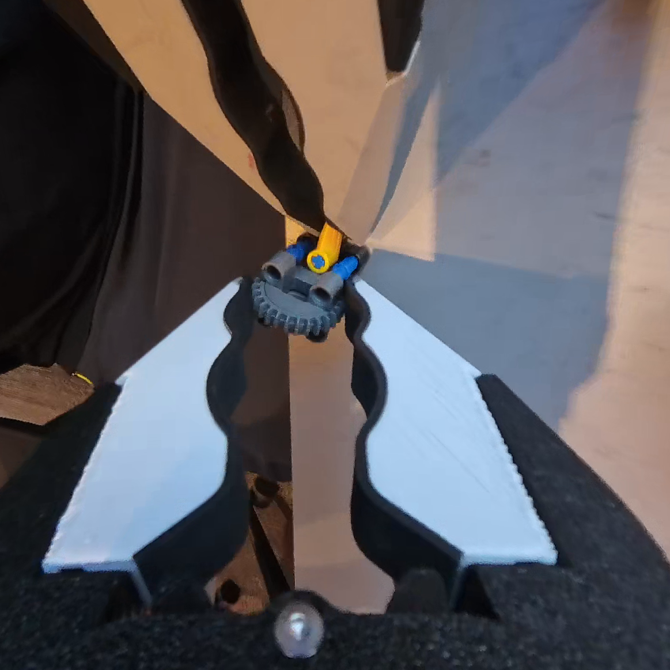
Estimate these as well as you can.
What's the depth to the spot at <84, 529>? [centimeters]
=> 6.4cm.
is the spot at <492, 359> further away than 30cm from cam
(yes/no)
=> No.
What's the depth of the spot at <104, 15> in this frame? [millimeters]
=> 91mm.
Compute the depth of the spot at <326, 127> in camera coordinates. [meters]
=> 0.099m.
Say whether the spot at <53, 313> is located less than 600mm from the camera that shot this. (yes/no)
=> Yes.
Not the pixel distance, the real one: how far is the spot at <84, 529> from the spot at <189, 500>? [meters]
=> 0.015m.
